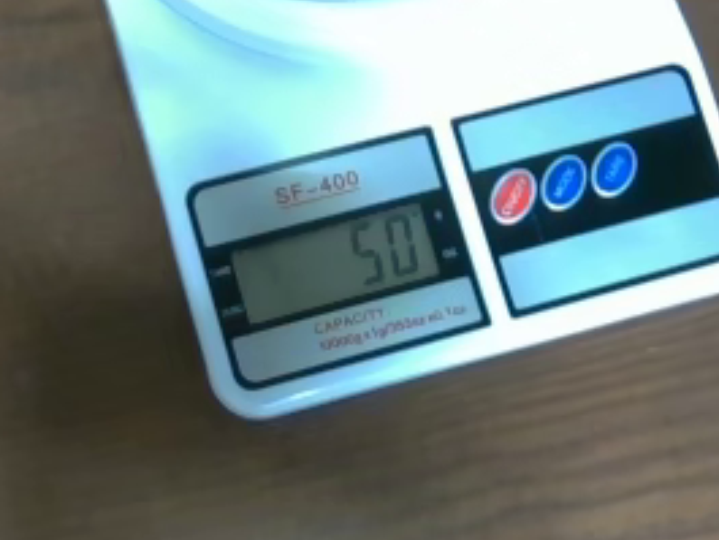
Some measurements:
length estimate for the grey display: 0.051 metres.
